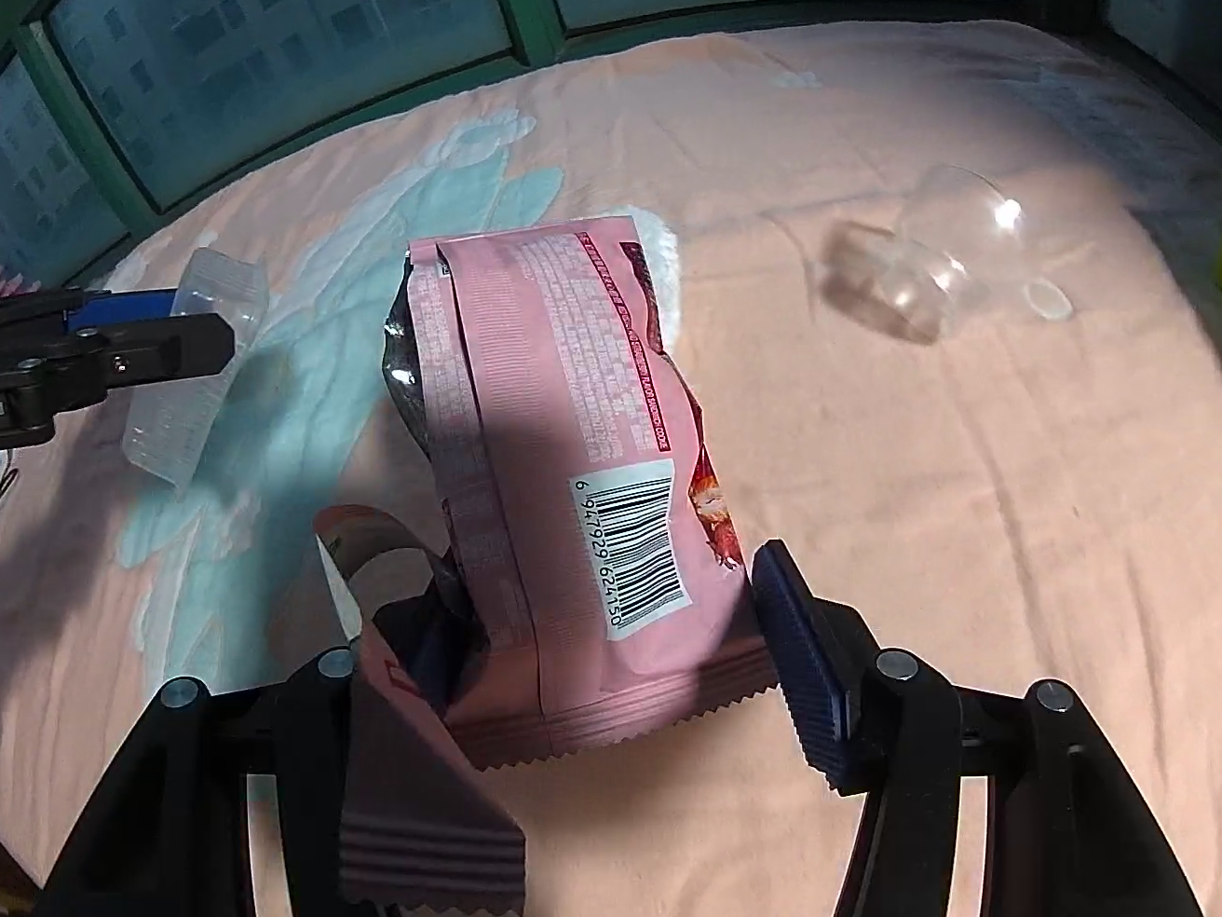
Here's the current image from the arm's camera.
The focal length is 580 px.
A gripper closing on the pink snack wrapper needs an opening of about 0.05m.
Of the two, the cup and the pink snack wrapper, the one nearest the camera is the pink snack wrapper.
